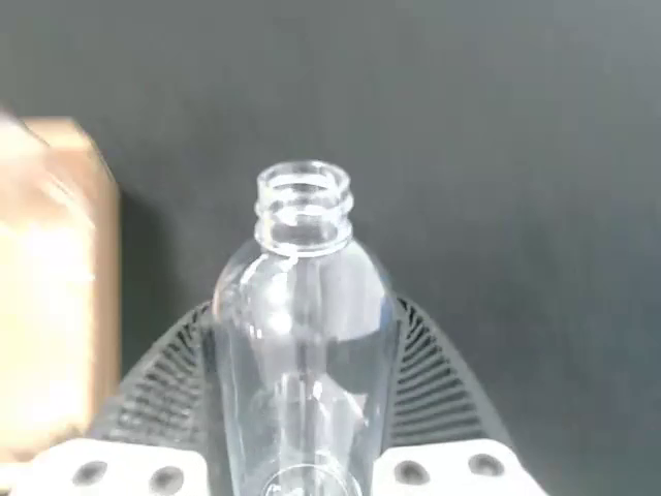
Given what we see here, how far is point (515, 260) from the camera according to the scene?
0.972 feet

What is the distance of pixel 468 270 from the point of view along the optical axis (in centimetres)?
29.2

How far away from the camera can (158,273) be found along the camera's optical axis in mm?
278

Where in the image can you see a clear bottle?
(298, 300)

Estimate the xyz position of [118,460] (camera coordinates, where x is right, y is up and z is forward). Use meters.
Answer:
(-0.034, -0.035, 0.077)

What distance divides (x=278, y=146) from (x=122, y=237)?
116 millimetres

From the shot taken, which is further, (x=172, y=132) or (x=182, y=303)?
(x=172, y=132)

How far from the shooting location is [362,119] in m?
0.33

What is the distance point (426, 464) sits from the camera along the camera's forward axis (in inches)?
2.97

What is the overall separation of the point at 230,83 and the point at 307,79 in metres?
0.06

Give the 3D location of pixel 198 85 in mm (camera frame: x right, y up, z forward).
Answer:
(-90, 112, 334)

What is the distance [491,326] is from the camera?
0.911ft

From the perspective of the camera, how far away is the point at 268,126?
1.070ft

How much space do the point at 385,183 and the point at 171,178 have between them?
0.462ft

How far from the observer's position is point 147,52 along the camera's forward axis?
34.0 centimetres

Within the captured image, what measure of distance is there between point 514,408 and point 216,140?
0.817 ft
